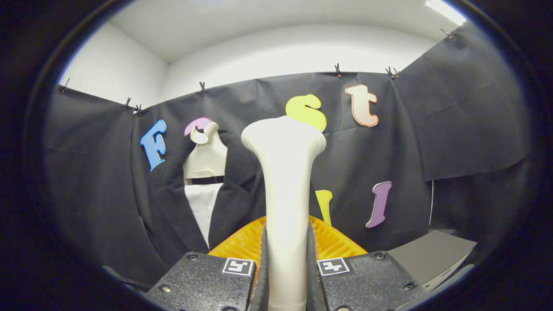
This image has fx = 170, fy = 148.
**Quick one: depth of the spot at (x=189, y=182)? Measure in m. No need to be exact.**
Somewhere near 0.31 m.

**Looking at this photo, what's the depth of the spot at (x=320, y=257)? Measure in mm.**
I'd say 77 mm.

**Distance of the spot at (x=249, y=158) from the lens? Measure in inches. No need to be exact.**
That's 12 in.

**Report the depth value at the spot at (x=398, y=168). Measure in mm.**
Looks like 727 mm.

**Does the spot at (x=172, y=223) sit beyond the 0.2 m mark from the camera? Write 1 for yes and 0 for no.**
1

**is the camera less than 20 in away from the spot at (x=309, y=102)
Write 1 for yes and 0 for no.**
0

